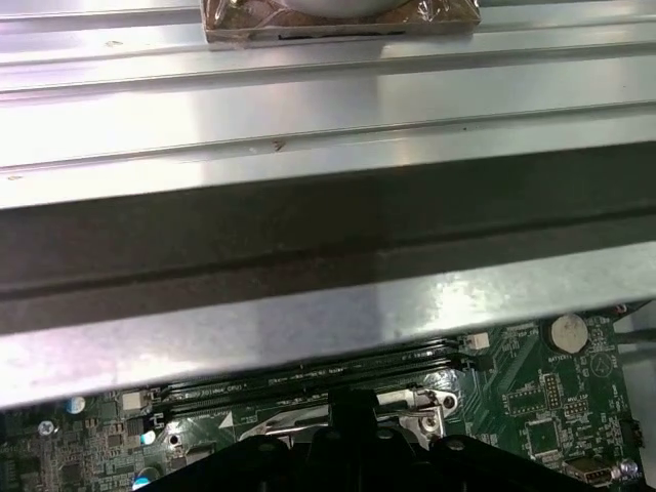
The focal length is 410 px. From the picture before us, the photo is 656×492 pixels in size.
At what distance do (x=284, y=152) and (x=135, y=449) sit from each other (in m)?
0.17

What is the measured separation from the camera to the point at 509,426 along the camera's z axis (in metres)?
0.20

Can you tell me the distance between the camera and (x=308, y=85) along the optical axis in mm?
233

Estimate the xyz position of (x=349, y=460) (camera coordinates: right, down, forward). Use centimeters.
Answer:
(0.5, 5.2, 10.1)

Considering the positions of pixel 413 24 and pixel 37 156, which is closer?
pixel 37 156

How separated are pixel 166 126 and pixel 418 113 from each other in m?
0.14

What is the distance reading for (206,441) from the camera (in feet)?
0.59

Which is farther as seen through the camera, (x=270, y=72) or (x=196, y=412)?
(x=270, y=72)

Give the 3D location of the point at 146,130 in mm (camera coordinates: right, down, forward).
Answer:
(-99, -65, 219)

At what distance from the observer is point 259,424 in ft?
0.60

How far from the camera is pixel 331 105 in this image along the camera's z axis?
23.5 centimetres

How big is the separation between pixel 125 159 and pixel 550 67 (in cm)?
26.2

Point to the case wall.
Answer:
(309,247)

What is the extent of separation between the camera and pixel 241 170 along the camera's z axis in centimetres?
22.6

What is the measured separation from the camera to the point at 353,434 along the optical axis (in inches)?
4.60

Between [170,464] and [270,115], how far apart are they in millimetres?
183

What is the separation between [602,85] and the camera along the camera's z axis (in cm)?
25.9

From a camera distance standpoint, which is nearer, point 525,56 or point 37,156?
point 37,156
